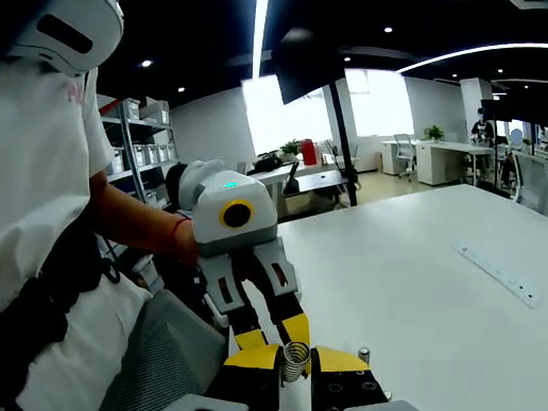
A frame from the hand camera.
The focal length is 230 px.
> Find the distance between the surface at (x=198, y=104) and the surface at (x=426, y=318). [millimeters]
4617 mm
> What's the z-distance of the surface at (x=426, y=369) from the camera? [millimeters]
197 mm
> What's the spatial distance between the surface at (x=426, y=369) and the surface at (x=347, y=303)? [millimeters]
202 mm
